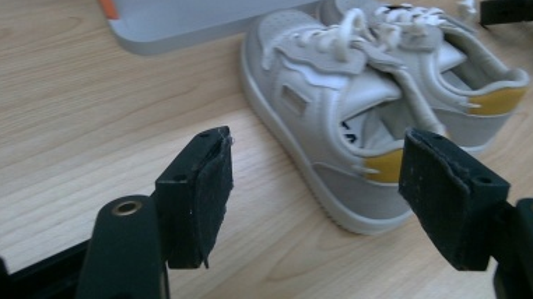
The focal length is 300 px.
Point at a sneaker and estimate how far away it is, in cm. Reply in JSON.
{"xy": [335, 97], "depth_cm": 14.4}
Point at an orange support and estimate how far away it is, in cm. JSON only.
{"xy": [108, 4], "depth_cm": 20.4}
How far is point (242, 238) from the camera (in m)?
0.158
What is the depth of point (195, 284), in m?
0.142
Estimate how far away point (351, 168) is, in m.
0.138
